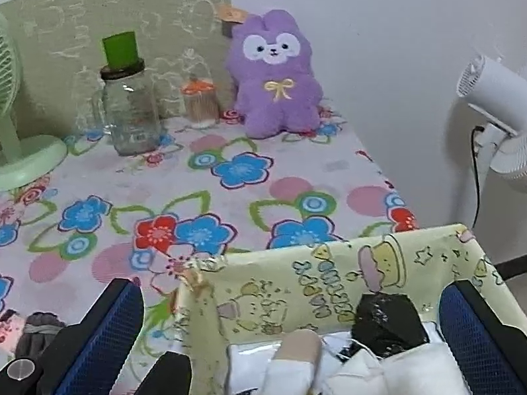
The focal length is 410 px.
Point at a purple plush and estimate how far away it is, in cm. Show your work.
Pixel: (272, 78)
Edge pixels: (231, 80), (313, 69)
Apparent size = √((313 − 231)² + (80 − 69)²) = 83 px
Physical size ≈ 13.3 cm
Distance from the camera = focal length × physical size ÷ apparent size = 410 × 13.3 ÷ 83 = 65.7 cm
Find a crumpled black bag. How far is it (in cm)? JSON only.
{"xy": [385, 320], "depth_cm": 25.0}
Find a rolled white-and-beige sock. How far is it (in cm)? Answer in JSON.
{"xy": [282, 388], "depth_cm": 22.2}
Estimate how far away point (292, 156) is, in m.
0.575
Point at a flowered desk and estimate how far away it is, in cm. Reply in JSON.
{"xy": [226, 211], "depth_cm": 47.0}
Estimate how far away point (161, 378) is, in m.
0.095
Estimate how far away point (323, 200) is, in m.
0.476
